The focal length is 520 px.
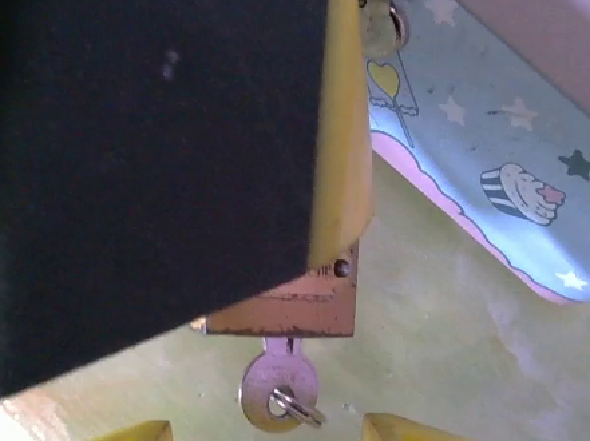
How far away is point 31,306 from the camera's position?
1.52 inches

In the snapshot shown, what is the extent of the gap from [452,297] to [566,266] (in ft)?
0.103

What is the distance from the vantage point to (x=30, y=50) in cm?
3.9

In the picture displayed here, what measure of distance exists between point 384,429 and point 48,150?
66 millimetres

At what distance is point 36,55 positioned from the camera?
3.9 centimetres

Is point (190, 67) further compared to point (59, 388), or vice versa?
point (59, 388)

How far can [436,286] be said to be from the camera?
14.4 cm

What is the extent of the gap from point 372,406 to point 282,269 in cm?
9.3

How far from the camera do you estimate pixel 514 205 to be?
0.382 ft

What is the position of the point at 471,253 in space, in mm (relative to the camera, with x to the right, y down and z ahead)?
(48, 9, 147)

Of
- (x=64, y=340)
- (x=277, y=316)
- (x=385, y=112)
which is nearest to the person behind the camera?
(x=64, y=340)

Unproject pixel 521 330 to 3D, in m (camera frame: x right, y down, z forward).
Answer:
(0.060, 0.030, 0.143)

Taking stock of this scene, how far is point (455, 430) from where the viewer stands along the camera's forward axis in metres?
0.135

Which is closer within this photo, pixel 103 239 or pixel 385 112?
pixel 103 239

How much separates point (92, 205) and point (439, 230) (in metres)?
0.121

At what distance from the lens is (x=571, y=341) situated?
143 mm

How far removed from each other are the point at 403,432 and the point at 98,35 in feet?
0.234

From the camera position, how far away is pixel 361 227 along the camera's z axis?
0.211ft

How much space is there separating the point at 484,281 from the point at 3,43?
13.3 centimetres

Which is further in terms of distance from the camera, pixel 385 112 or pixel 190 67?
pixel 385 112

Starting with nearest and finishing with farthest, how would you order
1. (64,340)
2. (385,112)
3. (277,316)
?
(64,340) < (277,316) < (385,112)

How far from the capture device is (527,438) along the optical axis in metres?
0.136

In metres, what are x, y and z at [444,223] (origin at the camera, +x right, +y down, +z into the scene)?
(0.042, 0.001, 0.149)
